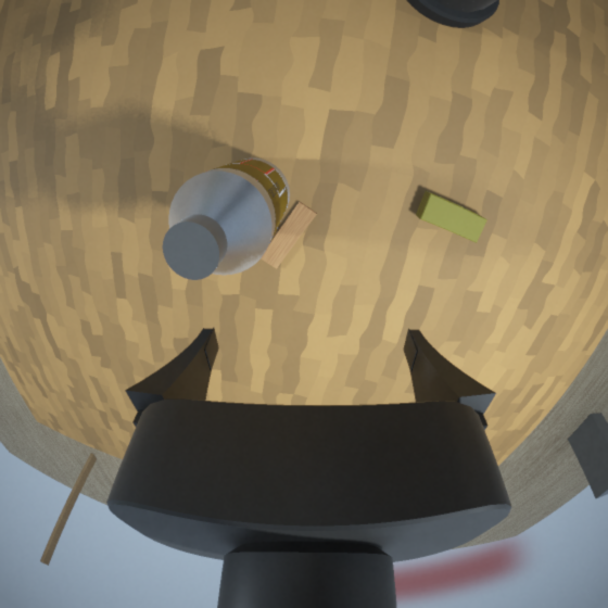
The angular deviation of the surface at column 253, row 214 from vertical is 36 degrees.
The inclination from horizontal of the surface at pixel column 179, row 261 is 0 degrees.
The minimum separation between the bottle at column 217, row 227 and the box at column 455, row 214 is 0.113m.
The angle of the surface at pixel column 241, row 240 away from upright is 36 degrees.
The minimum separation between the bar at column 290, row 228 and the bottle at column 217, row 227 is 0.005m.
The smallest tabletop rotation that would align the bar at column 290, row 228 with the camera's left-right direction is 55 degrees.
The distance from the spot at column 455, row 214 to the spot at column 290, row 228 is 0.147m.
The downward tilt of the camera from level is 59 degrees.
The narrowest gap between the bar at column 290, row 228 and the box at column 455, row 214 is 0.089m.
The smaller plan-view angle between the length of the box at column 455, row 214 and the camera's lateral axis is 16 degrees.
